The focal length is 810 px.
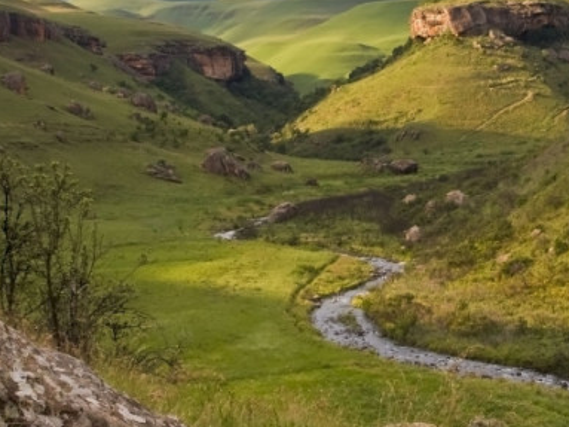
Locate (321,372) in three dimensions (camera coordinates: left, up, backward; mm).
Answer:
(-1921, -7781, -40199)

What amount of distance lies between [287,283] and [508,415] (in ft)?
111

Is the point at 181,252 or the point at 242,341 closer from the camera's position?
the point at 242,341

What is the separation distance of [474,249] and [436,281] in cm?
541

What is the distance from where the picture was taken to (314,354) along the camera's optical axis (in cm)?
4449

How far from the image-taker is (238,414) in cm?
1087

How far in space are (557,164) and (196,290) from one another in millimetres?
31538

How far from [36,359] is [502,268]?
54411 mm

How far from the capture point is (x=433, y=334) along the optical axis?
160 feet

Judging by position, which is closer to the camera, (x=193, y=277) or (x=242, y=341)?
(x=242, y=341)

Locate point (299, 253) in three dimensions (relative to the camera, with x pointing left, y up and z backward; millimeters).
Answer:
(-1530, -3615, -74155)

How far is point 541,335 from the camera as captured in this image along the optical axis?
45.6 metres

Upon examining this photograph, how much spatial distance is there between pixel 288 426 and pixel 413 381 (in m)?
25.0

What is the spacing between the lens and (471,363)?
145 ft

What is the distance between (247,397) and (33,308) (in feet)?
39.8

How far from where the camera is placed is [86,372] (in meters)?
6.11

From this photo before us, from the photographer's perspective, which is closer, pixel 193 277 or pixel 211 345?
pixel 211 345

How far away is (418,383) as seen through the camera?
3489 cm

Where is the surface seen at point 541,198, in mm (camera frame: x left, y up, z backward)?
(-20557, 1159, -62828)

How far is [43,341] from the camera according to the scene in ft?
35.6

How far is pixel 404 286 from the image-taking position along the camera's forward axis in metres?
59.7
